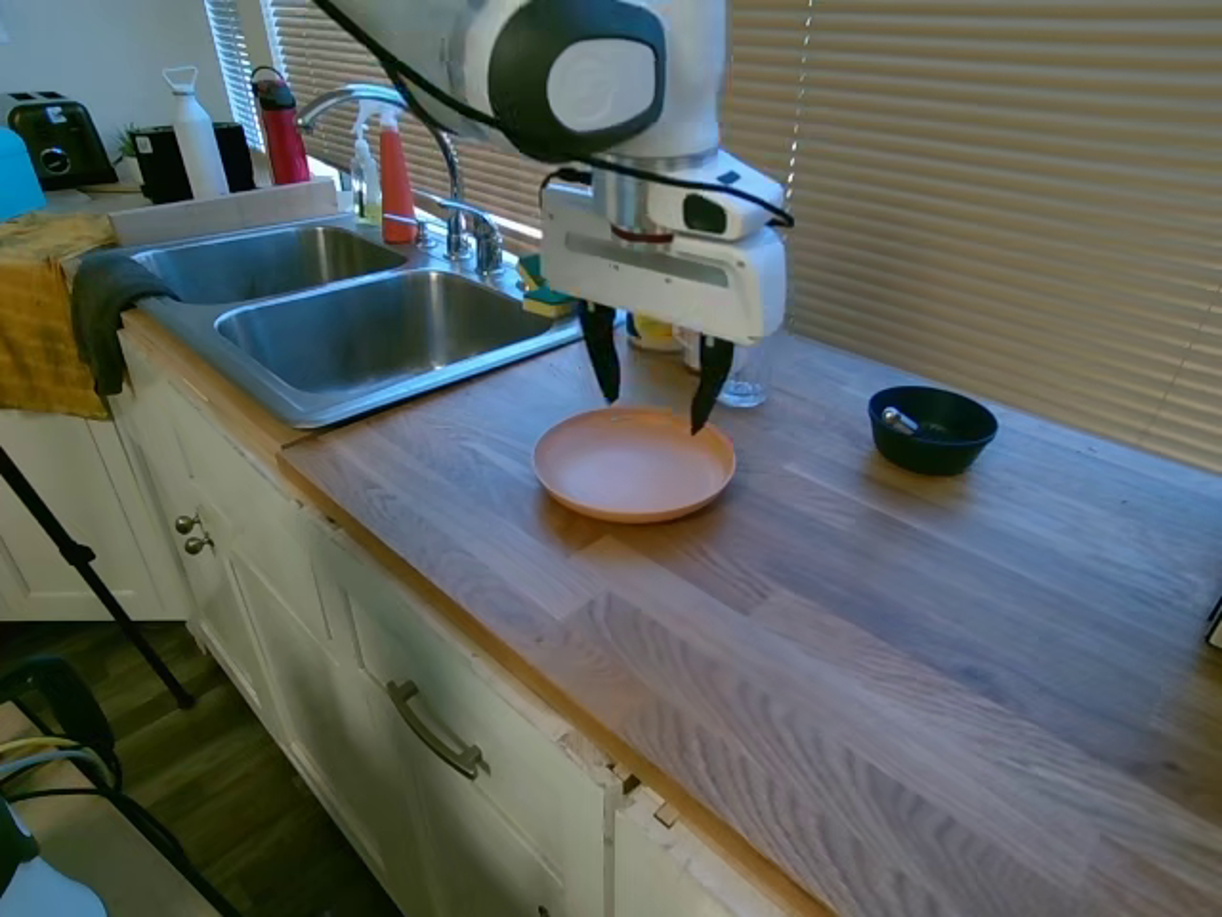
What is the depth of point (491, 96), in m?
0.394
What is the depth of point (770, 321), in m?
0.509
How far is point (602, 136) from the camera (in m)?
0.419
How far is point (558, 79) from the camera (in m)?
0.390
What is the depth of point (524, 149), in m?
0.417
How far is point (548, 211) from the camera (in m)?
0.568
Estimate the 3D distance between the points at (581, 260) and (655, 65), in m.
0.177
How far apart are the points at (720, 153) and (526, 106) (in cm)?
15.9
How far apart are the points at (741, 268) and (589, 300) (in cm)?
15.0
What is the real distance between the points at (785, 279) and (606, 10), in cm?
20.5
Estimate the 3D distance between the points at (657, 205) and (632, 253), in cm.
6.4
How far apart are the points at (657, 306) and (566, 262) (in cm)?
8.6
